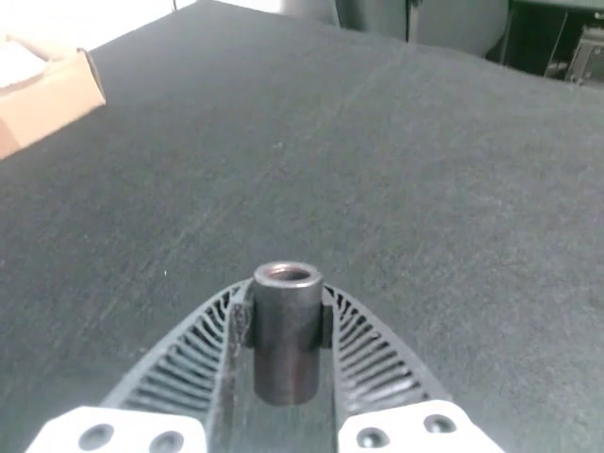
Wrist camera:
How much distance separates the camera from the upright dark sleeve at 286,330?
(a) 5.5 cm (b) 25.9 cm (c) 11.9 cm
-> (c)
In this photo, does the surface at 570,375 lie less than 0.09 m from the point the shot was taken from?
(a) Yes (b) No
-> (b)
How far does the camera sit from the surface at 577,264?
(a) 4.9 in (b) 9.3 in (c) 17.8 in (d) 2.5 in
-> (b)
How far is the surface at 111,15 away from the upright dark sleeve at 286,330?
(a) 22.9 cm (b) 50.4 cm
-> (b)
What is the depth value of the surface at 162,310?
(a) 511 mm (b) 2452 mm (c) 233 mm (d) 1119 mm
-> (c)
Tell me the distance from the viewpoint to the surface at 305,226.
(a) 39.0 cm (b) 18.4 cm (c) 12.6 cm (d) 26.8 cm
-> (d)
